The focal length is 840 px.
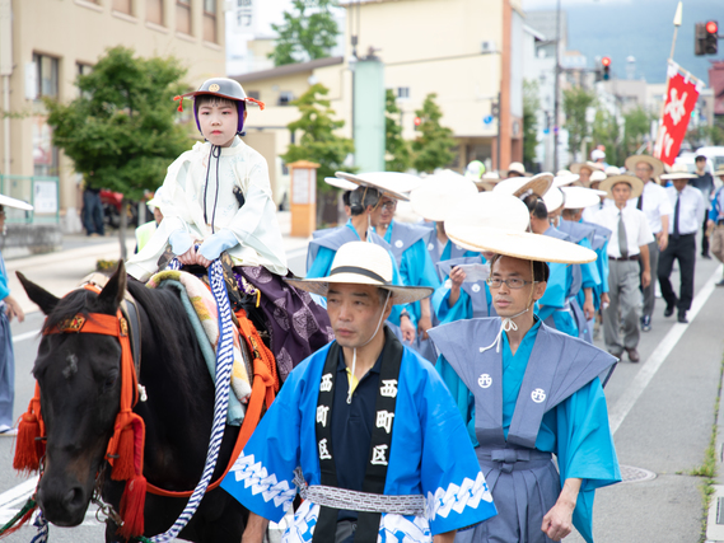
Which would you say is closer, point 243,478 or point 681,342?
point 243,478

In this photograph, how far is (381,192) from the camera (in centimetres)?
682

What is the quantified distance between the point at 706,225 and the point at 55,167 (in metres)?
17.8

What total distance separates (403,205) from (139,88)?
21.4m

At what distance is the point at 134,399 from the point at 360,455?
2.95 ft

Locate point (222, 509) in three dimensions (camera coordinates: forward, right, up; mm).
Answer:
(3850, -644, -1095)

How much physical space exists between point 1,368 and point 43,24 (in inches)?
687

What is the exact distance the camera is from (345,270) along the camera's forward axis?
2894 mm

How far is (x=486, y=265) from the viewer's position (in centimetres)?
518

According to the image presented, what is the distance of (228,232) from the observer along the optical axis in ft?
14.1

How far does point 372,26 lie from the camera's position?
51.9 metres

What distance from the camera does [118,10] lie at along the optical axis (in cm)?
2520

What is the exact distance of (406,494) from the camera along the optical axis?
2.80 metres

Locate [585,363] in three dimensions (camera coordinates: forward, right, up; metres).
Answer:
(3.38, 0.90, -0.37)

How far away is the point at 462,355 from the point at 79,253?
59.3ft

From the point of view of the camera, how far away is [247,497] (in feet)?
9.59

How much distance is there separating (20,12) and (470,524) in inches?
865

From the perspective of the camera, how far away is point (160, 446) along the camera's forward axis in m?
3.63

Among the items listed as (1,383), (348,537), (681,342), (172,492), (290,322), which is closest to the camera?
(348,537)

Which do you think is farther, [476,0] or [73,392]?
[476,0]

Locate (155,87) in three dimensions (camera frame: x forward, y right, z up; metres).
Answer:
(16.59, -4.10, 3.67)

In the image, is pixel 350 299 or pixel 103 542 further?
pixel 103 542

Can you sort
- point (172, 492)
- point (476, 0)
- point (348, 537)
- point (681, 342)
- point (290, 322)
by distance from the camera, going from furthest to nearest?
point (476, 0) → point (681, 342) → point (290, 322) → point (172, 492) → point (348, 537)
